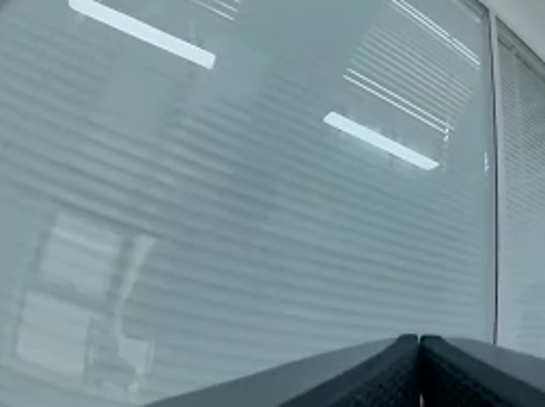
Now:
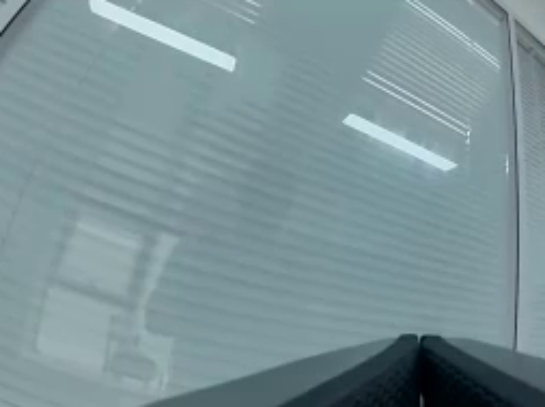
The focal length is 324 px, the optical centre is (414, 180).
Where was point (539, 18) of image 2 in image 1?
[521, 16]
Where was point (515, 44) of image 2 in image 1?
[496, 41]
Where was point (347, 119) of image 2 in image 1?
[327, 117]
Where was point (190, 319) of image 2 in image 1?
[167, 324]
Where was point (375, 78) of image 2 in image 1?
[356, 76]
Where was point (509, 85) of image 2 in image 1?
[491, 83]
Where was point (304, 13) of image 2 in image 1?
[284, 10]
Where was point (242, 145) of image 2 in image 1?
[218, 144]
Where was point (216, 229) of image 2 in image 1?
[192, 231]
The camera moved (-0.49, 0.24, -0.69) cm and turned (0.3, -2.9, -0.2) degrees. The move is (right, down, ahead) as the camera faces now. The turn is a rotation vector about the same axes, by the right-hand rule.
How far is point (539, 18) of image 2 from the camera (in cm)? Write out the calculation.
Same point in image 1: (521, 16)
Lens distortion: too large to triangulate
Depth ≈ 125.0 cm
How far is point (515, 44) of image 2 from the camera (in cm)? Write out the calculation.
Same point in image 1: (496, 41)
Lens distortion: too large to triangulate
Depth ≈ 103.9 cm
